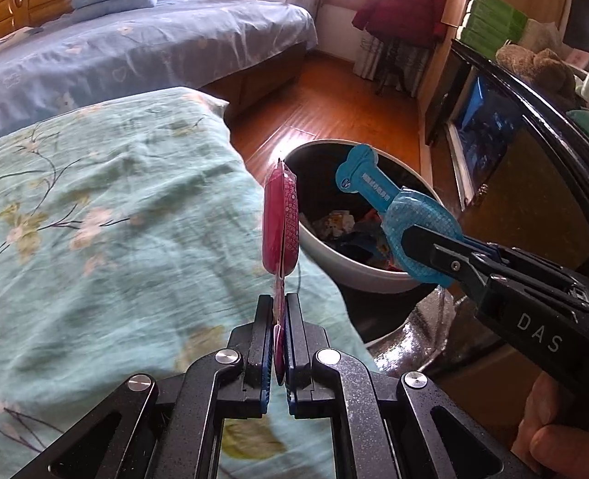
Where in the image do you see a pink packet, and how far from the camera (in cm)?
(281, 223), 10.9 cm

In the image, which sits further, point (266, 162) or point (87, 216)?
point (266, 162)

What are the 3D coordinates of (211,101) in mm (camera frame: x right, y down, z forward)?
(-118, -199, 363)

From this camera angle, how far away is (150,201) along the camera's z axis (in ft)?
0.63

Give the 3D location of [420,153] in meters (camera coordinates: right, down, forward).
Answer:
(0.661, -0.437, 1.330)

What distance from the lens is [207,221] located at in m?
0.20

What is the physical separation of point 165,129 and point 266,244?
0.23 meters

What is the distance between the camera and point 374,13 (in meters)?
1.49

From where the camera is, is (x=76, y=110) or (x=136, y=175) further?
(x=76, y=110)

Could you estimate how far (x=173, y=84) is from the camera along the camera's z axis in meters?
0.61

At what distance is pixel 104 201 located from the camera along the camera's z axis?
0.625ft

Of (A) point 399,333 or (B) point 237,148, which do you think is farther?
(B) point 237,148

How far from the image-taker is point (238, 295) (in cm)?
16.5

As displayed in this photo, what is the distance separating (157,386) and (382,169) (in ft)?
1.17

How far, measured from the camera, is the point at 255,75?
1041mm

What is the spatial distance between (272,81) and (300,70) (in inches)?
17.10

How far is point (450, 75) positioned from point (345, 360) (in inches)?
53.80

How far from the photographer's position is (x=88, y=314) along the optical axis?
136 millimetres

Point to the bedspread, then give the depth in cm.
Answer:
[105, 204], 18.8 cm
